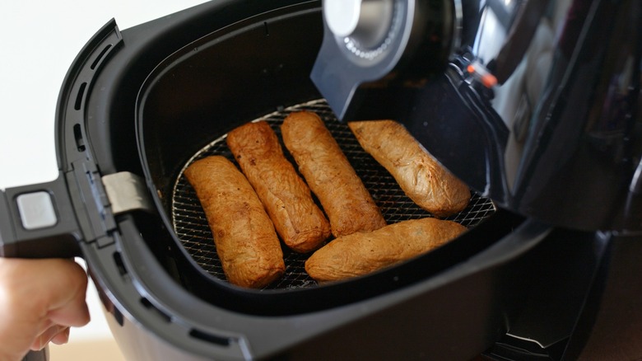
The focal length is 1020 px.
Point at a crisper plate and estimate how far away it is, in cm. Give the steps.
Position in the image: (295, 260)
Edges: (171, 213), (487, 199)
Apparent span = √((487 − 171)² + (213 − 199)²) = 316 px
Actual span ≈ 21.6 cm
Distance from the camera = focal length × actual span / apparent span = 1020 × 21.6 / 316 = 69.7 cm
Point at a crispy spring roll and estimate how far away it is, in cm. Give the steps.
Position in the image: (379, 247)
Edges: (305, 269), (465, 227)
Apparent span = √((465 − 305)² + (269 − 227)²) = 165 px
Actual span ≈ 10.2 cm
Distance from the camera = focal length × actual span / apparent span = 1020 × 10.2 / 165 = 63.1 cm
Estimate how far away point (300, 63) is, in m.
0.723
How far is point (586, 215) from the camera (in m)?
0.532
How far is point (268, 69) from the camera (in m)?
0.718
